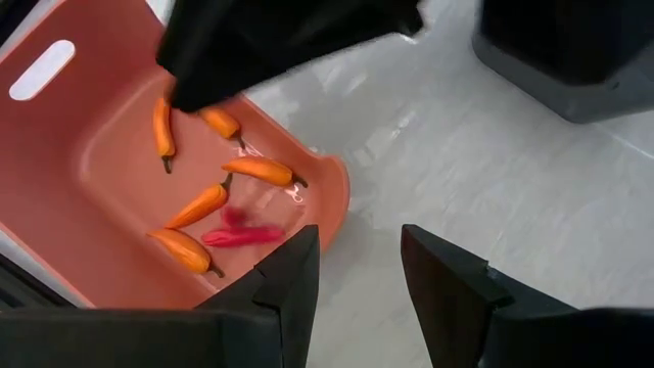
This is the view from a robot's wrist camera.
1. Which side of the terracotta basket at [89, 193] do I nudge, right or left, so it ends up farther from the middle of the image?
right
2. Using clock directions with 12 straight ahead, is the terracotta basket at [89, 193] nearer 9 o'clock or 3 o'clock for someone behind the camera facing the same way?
9 o'clock
